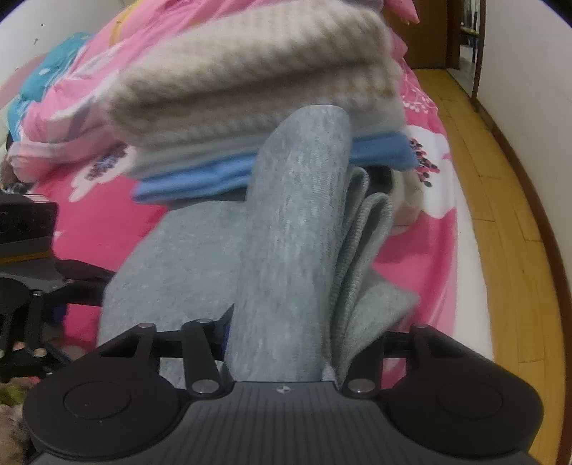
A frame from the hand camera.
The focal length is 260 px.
| the spot at pixel (291, 97) depth value | 15.7 centimeters. |
| depth reading for the spot at pixel (120, 185) | 43.7 centimeters. |
| depth to the spot at pixel (157, 114) | 17.9 centimeters. |
| the spot at pixel (481, 334) z-depth | 18.1 centimeters. |
| 3D distance between the spot at pixel (207, 155) and the spot at pixel (481, 334) | 28.5 centimeters. |
| measured depth of the spot at pixel (204, 41) | 14.1 centimeters. |
